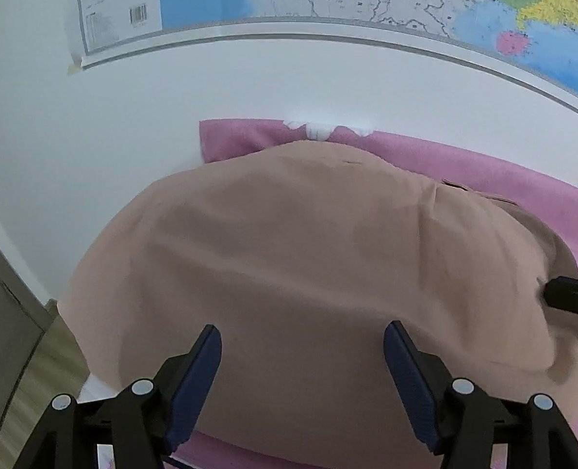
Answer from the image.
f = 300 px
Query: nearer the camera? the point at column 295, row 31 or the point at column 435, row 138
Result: The point at column 295, row 31 is the nearer one.
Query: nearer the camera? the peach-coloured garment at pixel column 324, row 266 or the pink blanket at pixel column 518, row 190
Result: The peach-coloured garment is the nearer one.
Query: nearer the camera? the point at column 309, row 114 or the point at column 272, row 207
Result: The point at column 272, row 207 is the nearer one.
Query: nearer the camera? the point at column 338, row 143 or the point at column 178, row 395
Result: The point at column 178, row 395 is the nearer one.
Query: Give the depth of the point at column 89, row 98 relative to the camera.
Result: Close to 325 mm.
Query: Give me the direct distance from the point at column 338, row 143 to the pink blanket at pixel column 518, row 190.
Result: approx 210 mm
